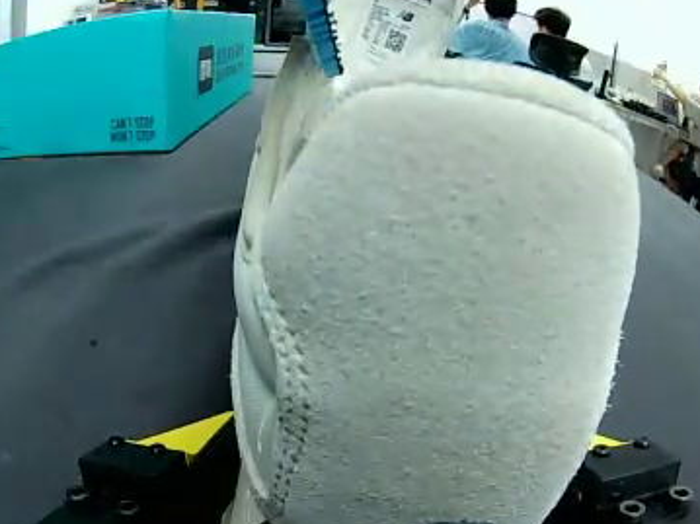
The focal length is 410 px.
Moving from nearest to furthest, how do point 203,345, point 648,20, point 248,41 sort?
point 203,345
point 248,41
point 648,20

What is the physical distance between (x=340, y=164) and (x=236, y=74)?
1.955 ft

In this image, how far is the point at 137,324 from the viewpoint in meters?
0.17

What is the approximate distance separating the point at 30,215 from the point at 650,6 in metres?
4.20

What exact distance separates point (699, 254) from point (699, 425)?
10.03 inches

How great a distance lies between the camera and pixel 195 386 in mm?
145

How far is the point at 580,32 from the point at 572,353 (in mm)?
3630

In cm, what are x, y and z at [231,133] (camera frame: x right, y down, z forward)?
(-13.3, -14.2, 42.9)

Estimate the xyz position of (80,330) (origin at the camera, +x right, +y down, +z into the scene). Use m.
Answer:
(-0.125, 0.031, 0.160)

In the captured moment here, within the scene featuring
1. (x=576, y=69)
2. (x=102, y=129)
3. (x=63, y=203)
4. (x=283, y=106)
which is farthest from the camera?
(x=576, y=69)

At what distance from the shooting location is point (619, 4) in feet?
7.93

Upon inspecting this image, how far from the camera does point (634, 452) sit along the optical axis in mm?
67

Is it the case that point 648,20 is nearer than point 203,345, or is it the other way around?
point 203,345

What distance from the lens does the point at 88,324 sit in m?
0.16

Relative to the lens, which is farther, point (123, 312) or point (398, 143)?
point (123, 312)

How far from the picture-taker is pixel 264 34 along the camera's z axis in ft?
7.74

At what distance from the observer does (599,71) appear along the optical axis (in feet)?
8.54

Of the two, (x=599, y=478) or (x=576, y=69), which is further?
(x=576, y=69)

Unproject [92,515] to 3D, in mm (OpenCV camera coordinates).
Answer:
(-48, 46, 54)

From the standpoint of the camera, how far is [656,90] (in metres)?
2.65

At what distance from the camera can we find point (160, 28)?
297 millimetres

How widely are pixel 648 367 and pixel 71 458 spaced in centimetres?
25.8

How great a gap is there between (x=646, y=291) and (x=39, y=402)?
0.35 metres
